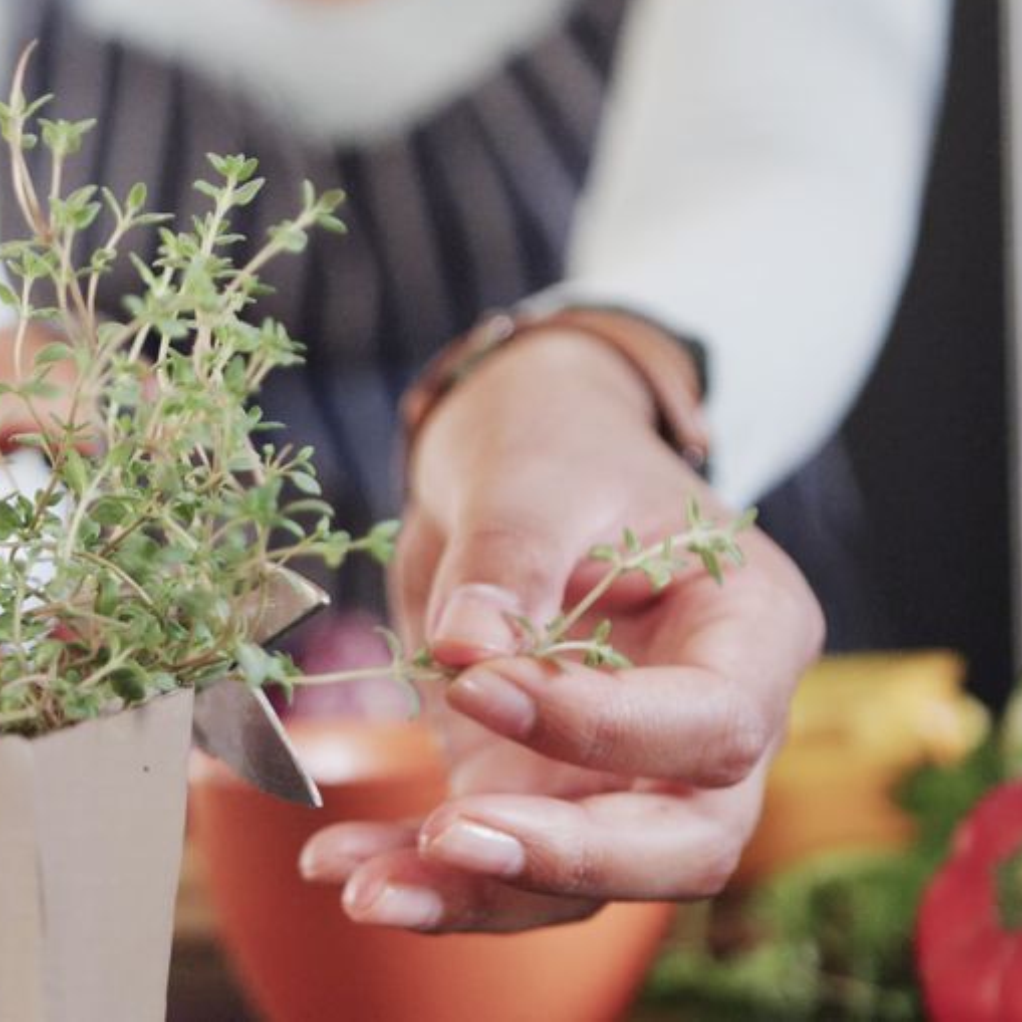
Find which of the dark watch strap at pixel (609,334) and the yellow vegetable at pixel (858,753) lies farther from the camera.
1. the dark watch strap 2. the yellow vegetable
2
